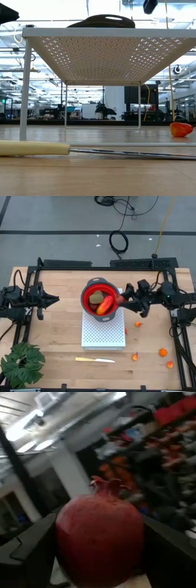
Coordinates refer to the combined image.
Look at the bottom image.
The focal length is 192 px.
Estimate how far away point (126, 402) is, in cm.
403.2
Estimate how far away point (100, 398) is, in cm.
427.0
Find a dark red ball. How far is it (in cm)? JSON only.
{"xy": [100, 537], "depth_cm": 8.1}
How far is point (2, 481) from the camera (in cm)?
489.8
